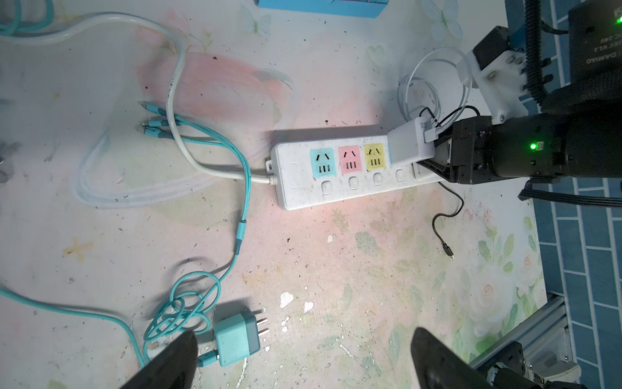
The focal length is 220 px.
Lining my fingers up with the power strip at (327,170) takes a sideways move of 30 millimeters to the right.
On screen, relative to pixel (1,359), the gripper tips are higher.
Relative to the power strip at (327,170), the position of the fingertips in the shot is lower.
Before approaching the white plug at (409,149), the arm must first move 138 millimeters to the right and 24 millimeters up.
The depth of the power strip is 280 millimeters.
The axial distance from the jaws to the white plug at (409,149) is 223 millimeters.
